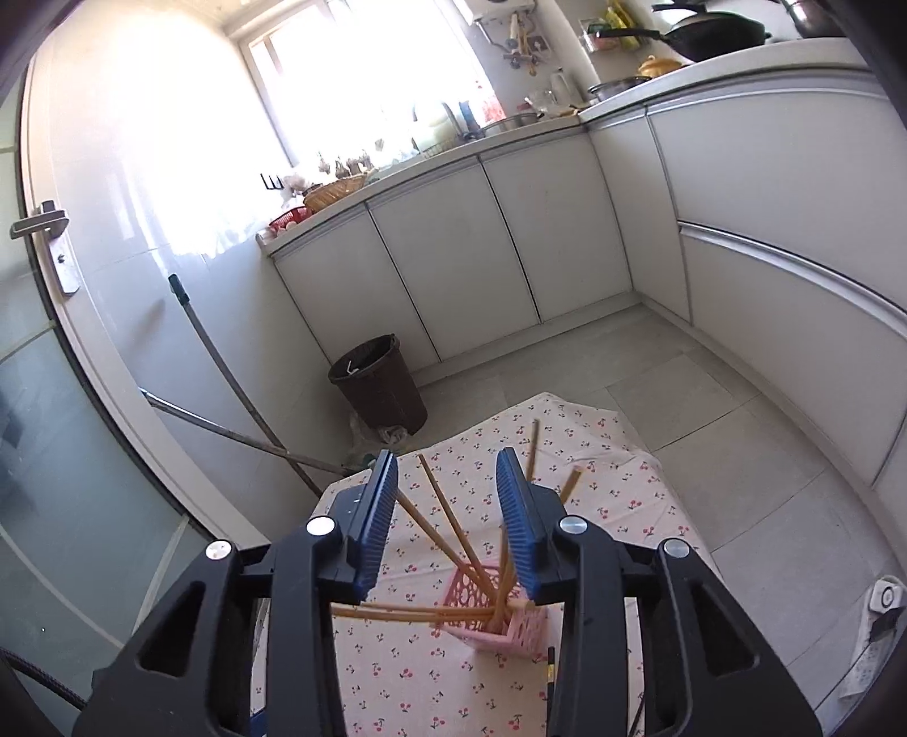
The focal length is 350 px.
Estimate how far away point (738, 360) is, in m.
0.701
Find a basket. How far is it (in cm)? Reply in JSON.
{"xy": [332, 193], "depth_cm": 110.4}
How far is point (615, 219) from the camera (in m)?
1.068
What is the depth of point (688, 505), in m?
0.543
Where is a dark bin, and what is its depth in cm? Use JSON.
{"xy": [373, 377], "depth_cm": 102.7}
